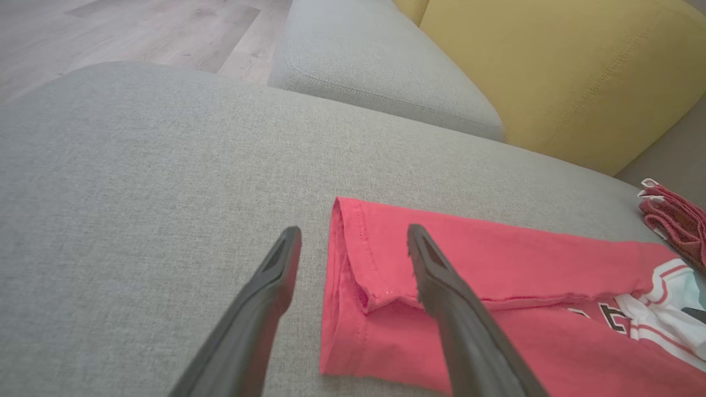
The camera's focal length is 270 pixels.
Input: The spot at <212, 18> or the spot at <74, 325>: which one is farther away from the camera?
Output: the spot at <212, 18>
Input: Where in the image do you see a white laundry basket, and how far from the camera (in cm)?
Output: no white laundry basket in view
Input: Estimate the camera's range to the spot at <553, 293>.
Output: 20.7 centimetres
